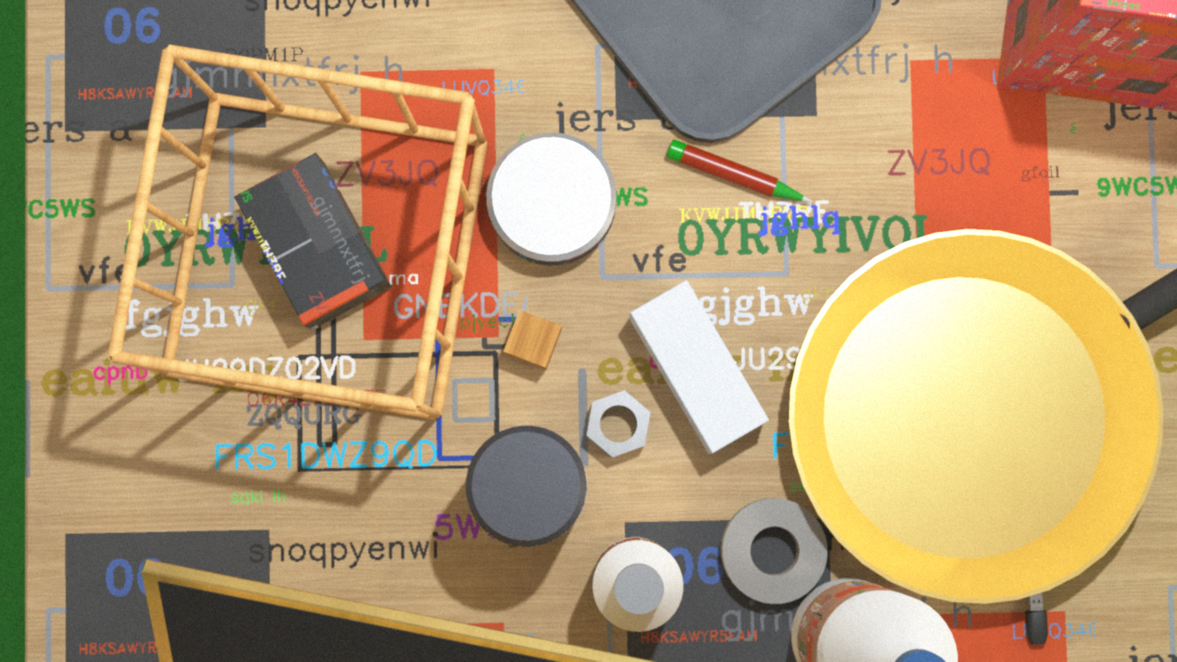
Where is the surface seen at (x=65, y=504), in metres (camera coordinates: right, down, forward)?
(-0.346, 0.115, 1.333)

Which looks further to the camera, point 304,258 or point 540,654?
point 304,258

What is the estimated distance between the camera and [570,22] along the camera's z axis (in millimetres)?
1357

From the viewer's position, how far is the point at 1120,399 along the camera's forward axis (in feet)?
4.33

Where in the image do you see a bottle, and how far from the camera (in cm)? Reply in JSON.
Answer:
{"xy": [637, 584], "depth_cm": 121.2}

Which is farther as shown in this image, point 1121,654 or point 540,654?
point 1121,654

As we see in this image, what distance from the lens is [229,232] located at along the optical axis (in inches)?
53.02

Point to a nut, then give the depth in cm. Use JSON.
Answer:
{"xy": [624, 402], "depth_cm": 131.7}

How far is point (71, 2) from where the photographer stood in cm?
135.9

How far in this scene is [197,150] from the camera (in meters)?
1.35

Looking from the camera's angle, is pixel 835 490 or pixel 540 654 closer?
pixel 540 654

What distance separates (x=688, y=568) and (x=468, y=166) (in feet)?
1.00

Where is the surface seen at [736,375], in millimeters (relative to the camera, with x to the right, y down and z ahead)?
(95, 29, 1296)

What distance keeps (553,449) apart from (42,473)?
0.36 metres

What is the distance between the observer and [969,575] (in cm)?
130.6

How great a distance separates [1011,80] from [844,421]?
9.86 inches

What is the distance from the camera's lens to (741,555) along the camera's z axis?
4.301 ft

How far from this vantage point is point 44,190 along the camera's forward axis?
1.35 meters

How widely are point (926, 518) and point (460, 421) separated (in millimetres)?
314
